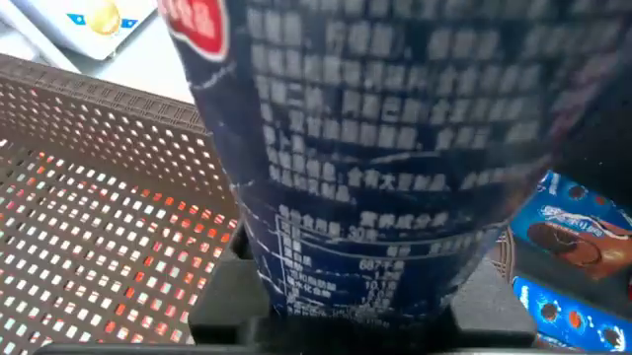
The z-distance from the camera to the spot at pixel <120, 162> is 0.24 m.
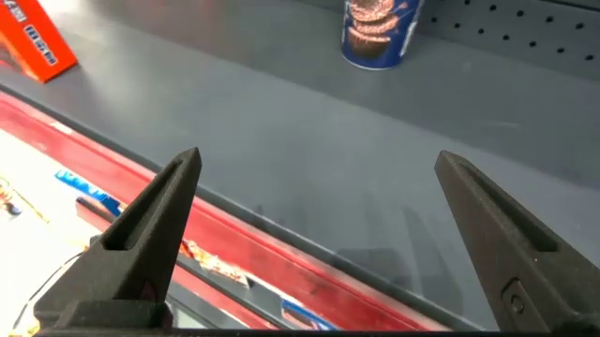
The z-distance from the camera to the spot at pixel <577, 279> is 0.07 m.
